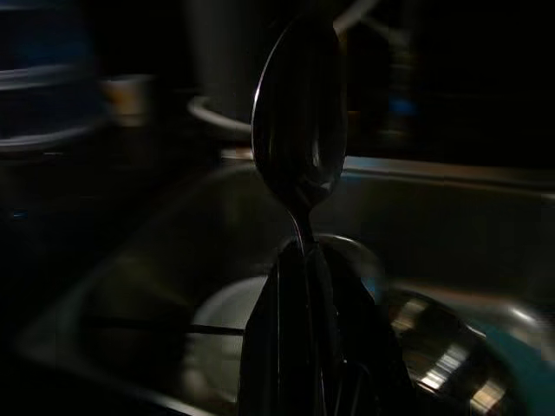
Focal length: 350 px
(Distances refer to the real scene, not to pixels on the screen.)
spatial distance the spot at <540, 292> to the spot at <95, 287>:
19.3 inches
farthest of the spot at <114, 101> and the spot at <452, 167>:
The spot at <114, 101>
larger camera distance the spot at <375, 138> or the spot at <95, 287>:
The spot at <375, 138>
distance from the spot at <370, 163> to the spot at <375, 138>:
1.9 inches
